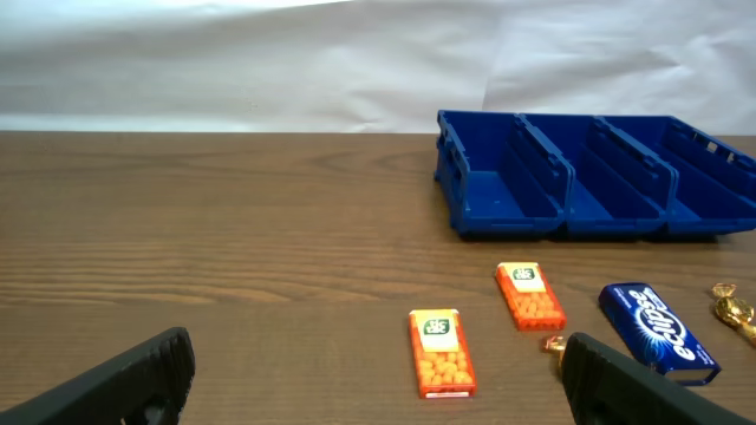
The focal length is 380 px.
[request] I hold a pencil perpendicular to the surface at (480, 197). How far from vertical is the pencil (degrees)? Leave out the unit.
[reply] 2
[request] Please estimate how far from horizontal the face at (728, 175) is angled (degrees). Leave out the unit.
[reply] 89
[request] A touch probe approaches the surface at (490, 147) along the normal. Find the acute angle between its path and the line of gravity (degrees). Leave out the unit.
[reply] 89
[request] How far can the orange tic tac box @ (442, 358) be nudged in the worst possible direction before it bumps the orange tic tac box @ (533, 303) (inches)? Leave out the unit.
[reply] 1.8
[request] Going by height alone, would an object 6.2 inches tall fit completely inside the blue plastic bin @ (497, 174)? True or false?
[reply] False
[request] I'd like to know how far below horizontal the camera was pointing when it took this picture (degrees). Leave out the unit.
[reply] 34
